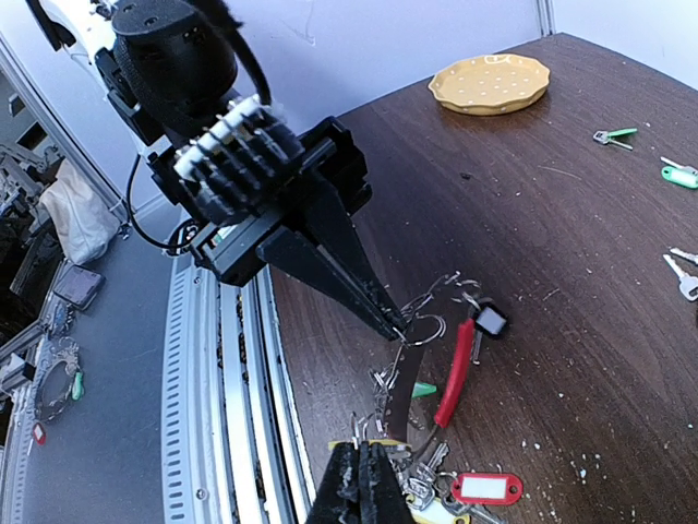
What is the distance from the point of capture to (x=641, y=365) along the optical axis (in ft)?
0.70

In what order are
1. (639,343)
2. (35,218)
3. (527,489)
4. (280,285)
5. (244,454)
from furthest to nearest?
1. (35,218)
2. (280,285)
3. (244,454)
4. (639,343)
5. (527,489)

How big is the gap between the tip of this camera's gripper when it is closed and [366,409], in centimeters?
20.0

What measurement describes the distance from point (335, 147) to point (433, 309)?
19.1 centimetres

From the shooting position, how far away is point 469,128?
0.47m

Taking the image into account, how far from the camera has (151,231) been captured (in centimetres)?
61.4

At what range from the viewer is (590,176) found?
13.61 inches

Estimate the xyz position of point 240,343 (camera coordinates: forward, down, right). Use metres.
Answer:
(0.373, 0.089, -0.120)

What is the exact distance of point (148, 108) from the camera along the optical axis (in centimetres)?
16.6

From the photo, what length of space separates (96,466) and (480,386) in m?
0.43

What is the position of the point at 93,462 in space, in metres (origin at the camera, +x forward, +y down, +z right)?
(0.323, 0.245, -0.314)

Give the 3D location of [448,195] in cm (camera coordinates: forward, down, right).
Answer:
(40.3, -7.1, 10.6)

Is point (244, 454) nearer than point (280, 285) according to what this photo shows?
Yes

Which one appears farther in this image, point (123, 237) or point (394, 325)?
point (123, 237)

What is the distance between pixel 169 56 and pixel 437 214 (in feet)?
1.01

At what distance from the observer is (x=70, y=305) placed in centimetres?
55.8

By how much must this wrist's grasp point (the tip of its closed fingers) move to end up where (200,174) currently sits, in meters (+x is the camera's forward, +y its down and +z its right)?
(0.000, -0.078, -0.043)

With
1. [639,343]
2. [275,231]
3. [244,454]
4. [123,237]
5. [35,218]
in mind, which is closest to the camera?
[275,231]

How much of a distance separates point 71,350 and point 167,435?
0.31m

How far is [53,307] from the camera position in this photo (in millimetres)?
596

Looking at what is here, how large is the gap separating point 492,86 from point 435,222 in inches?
11.60

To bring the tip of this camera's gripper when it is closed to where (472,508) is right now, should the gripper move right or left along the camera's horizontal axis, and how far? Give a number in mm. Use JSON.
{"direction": "right", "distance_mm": 79}

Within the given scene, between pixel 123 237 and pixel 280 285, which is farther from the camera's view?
pixel 123 237

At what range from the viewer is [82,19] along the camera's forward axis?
0.668 ft

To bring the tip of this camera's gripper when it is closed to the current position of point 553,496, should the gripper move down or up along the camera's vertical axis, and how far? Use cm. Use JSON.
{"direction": "down", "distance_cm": 10.3}

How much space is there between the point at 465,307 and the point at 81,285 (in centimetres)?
66.0

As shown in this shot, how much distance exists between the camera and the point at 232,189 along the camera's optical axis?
0.323 ft
